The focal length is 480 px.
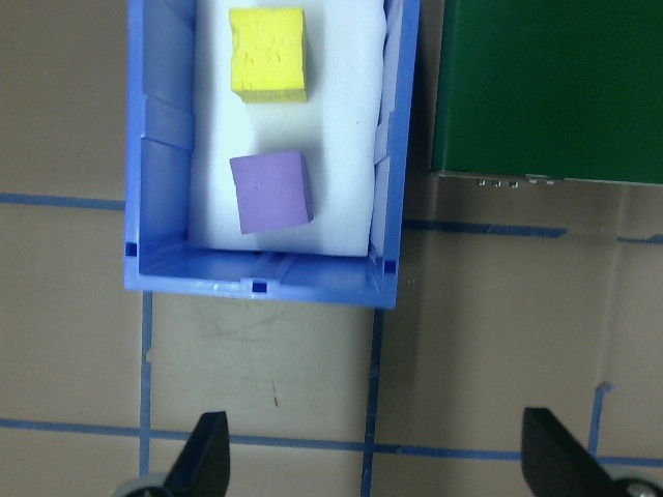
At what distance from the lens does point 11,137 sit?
42.3cm

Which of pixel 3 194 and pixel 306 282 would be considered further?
pixel 3 194

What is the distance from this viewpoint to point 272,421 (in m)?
0.453

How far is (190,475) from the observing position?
109mm

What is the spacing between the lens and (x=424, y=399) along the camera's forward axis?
1.497 feet

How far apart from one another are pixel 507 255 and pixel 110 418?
1.324ft

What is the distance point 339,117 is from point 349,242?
0.105 meters

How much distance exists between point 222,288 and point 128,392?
217 millimetres

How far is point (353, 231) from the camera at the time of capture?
40.9 centimetres

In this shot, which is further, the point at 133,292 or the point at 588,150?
the point at 133,292

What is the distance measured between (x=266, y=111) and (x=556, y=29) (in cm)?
23.1

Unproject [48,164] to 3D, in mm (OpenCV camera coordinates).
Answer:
(-255, -76, 425)

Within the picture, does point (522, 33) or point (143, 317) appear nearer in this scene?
point (522, 33)

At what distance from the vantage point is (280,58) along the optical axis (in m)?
0.353

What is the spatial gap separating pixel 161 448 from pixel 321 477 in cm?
15.5

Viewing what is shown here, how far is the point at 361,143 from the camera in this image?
401mm

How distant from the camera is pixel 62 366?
0.451 metres

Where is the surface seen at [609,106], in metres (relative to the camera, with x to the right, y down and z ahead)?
(0.207, -0.108, 0.362)

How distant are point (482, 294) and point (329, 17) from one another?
0.276 metres

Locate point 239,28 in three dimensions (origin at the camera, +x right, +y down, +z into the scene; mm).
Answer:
(-71, -162, 353)

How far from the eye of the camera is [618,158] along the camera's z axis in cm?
36.5
